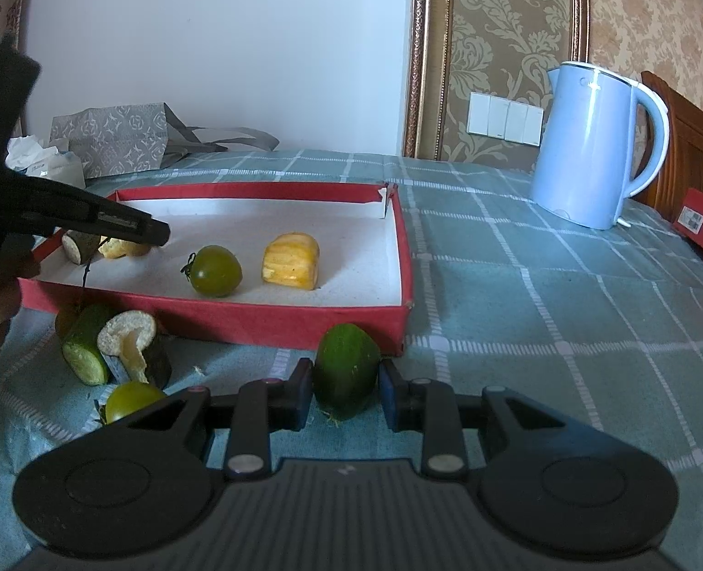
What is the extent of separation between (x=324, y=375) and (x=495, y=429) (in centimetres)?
7.4

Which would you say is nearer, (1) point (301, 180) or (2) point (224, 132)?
(1) point (301, 180)

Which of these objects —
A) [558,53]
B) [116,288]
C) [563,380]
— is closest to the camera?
[563,380]

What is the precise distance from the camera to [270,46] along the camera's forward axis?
0.629 metres

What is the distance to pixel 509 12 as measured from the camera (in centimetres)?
48.2

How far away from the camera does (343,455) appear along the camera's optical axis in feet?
0.446

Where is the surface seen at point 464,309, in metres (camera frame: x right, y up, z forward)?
(0.079, -0.017, 0.230)

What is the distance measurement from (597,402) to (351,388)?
0.507ft

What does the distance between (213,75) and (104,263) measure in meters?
0.649

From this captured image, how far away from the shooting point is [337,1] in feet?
1.862

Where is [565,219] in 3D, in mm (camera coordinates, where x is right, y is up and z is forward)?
(304, 92, 411)

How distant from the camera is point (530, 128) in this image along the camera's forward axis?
2.027ft

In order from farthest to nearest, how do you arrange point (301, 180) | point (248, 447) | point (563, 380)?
point (301, 180) > point (563, 380) > point (248, 447)

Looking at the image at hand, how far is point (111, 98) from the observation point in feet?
2.199

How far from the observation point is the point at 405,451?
0.456 ft

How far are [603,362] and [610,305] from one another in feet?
0.290

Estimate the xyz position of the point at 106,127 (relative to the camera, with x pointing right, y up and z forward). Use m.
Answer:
(-0.432, 0.280, 0.440)

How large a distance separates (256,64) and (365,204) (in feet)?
1.935

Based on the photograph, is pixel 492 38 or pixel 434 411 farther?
pixel 492 38

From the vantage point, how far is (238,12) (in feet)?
1.891

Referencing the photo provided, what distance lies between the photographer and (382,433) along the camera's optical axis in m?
0.147
